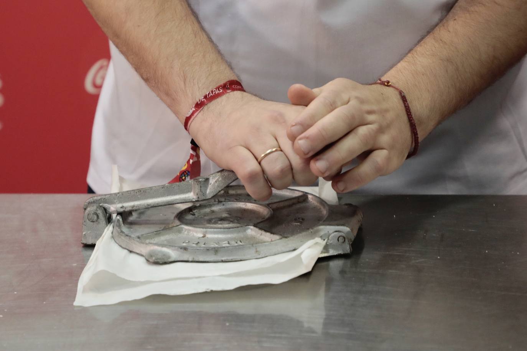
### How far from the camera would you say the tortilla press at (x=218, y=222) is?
Approximately 74.1 centimeters.

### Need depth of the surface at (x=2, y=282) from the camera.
Approximately 68.6 centimeters.

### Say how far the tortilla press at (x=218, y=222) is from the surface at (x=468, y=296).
Approximately 21.5 centimeters.

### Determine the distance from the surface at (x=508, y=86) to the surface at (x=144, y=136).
Approximately 40.7 centimeters.

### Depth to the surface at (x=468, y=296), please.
Approximately 64.8 centimeters.

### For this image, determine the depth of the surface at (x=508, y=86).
Approximately 93.3 centimeters.

